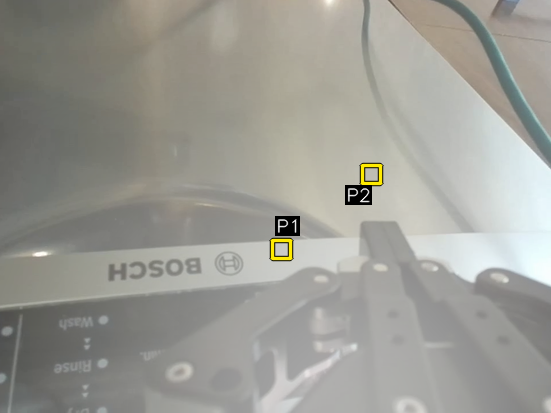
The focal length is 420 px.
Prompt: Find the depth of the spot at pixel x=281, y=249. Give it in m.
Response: 0.184

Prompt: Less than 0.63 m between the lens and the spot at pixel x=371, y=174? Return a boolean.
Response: True

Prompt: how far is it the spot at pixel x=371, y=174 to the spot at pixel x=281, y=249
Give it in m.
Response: 0.107

